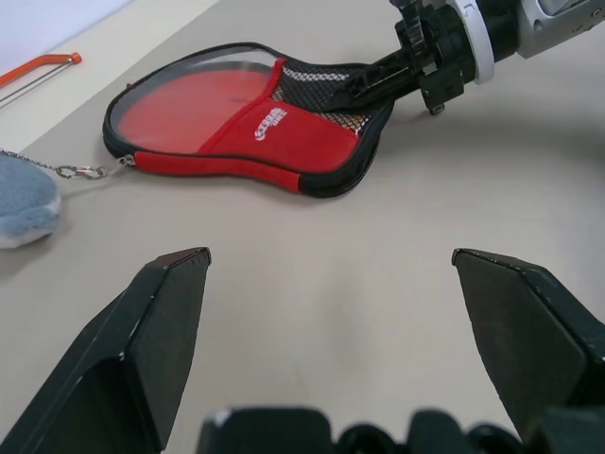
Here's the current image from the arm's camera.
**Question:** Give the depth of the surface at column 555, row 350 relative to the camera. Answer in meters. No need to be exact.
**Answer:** 0.06 meters

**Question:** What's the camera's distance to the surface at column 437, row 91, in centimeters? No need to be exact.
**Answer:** 26 centimeters

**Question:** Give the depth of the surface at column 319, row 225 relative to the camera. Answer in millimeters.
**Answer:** 256 millimeters

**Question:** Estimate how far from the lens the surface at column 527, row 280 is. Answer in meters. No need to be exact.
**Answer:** 0.07 meters

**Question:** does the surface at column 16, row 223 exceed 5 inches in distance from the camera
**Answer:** Yes

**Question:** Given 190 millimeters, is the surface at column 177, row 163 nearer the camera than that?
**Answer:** No

